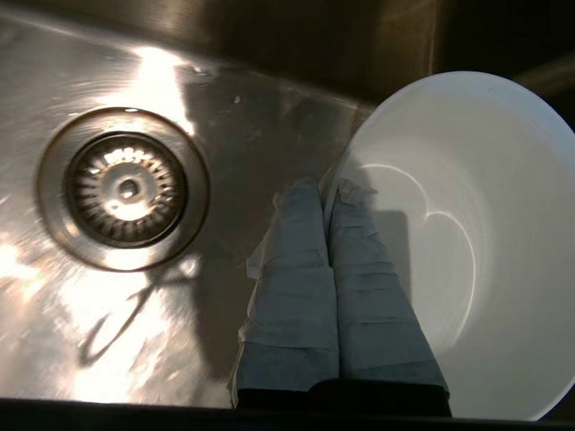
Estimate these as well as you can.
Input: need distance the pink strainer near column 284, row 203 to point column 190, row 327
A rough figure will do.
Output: I don't see any pink strainer in this image.
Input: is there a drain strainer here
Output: Yes.
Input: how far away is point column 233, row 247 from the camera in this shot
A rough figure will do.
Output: Looks like 30 centimeters.
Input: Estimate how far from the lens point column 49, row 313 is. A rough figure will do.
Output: Somewhere near 27 centimeters.
